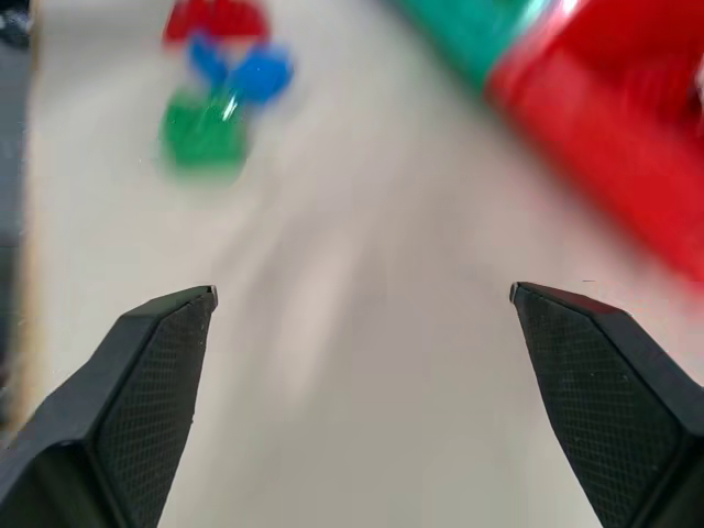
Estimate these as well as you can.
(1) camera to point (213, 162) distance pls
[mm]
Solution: 199 mm
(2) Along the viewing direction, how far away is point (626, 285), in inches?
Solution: 6.3 in
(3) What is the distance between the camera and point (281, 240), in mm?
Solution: 181 mm
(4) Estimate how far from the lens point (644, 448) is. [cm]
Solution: 6.1 cm
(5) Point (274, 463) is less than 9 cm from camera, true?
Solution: no
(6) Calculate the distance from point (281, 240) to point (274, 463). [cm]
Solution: 8.9 cm
